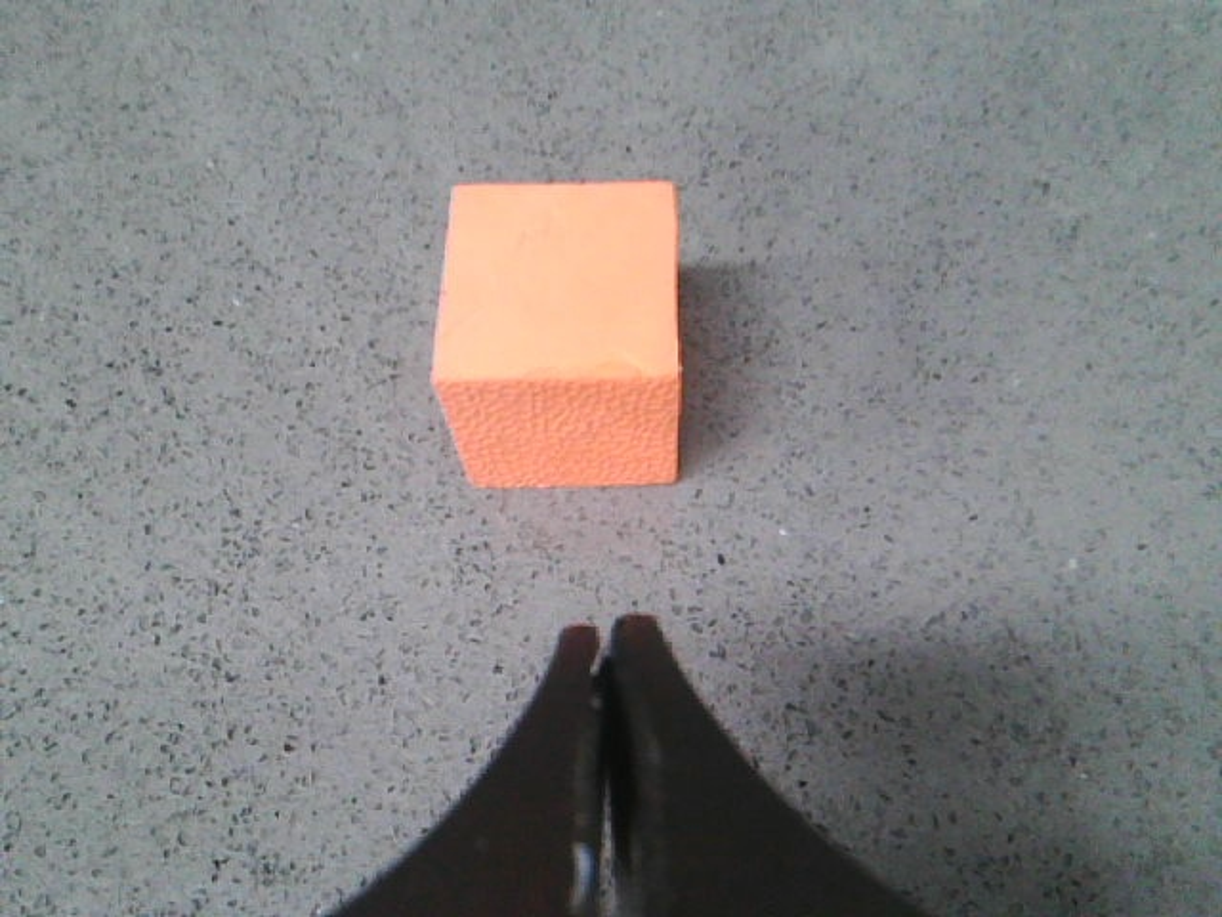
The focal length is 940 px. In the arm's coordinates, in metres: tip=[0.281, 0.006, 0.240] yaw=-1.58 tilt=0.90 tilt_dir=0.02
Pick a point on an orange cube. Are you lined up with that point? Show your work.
Orange cube: at (558, 386)
Going straight down, the gripper lands at: (652, 845)
Offset right in the image ≈ -0.017 m
Offset up in the image ≈ 0.095 m
Image right, in the arm's axes = (cos(yaw), sin(yaw)) = (cos(-1.58), sin(-1.58)) = (-0.009, -1.000)
Image up, in the arm's axes = (-sin(yaw), cos(yaw)) = (1.000, -0.009)
Move = offset right · image right + offset up · image up = -0.017 · (-0.009, -1.000) + 0.095 · (1.000, -0.009) = (0.095, 0.016) m
New position = tip + move = (0.281, 0.006) + (0.095, 0.016) = (0.376, 0.022) m
Length of the move = √(0.095² + 0.016²) = 0.096 m
Lined up (within 0.02 m)? 0.096 ≥ 0.02, so no
